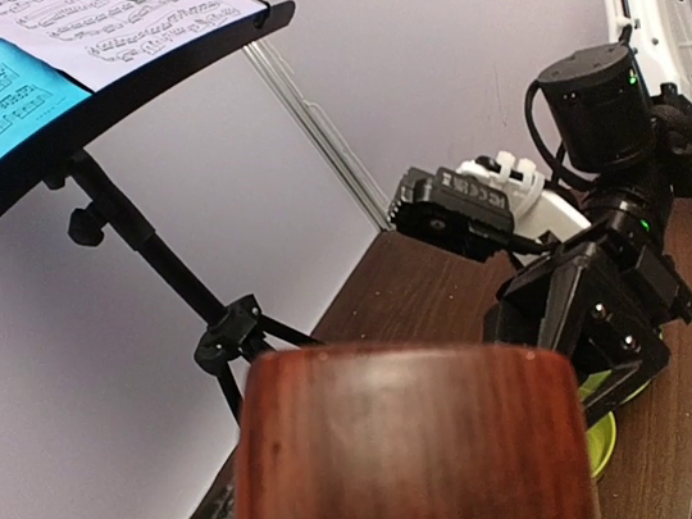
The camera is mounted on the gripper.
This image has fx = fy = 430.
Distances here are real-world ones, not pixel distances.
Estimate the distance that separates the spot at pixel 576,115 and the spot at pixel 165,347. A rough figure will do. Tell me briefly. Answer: Just about 71 cm.
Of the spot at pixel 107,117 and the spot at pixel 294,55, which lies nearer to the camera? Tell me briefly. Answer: The spot at pixel 107,117, it seems.
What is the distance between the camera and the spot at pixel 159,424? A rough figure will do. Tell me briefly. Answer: It's 67 cm away.
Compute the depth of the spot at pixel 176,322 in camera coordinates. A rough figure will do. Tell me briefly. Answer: Estimated at 72 cm.
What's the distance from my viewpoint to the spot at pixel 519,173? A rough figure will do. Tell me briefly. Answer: The camera is 18 cm from the spot at pixel 519,173.
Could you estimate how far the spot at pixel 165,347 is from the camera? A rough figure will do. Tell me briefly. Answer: 70 cm, roughly.
